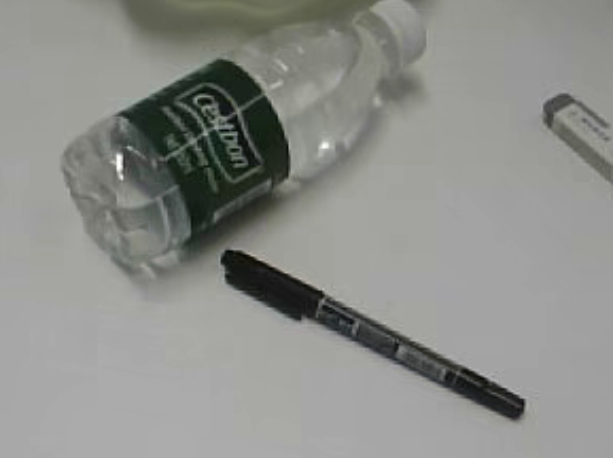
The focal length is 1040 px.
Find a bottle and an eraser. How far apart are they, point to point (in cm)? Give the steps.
Bottle: at (285, 104), depth ≈ 43.6 cm
Eraser: at (582, 128), depth ≈ 47.5 cm
Gap across the image ≈ 13.4 cm
Depth gap = 47.5 - 43.6 = 3.9 cm
Distance = √(gap across the image² + depth gap²) = √(13.4² + 3.9²) = 14.0 cm
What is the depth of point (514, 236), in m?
0.45
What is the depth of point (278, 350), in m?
0.42
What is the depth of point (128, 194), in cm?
41.2
